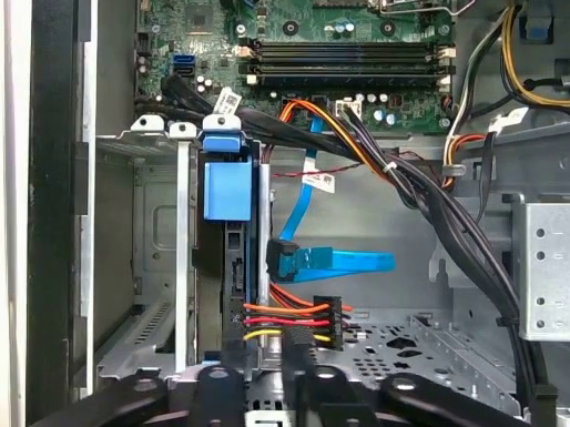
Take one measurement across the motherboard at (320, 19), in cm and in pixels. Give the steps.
Actual span ≈ 24.7 cm
Opposite edges: (138, 19), (451, 19)
Span in the image = 451 - 138 = 313 px
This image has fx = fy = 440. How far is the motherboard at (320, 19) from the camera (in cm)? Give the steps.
Depth = focal length * actual span / span in the image = 440 * 24.7 / 313 = 34.7 cm
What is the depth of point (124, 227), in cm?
33.5
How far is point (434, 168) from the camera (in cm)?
35.1
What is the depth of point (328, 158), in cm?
30.5
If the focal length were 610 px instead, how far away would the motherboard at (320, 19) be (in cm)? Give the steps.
Depth = focal length * actual span / span in the image = 610 * 24.7 / 313 = 48.1 cm
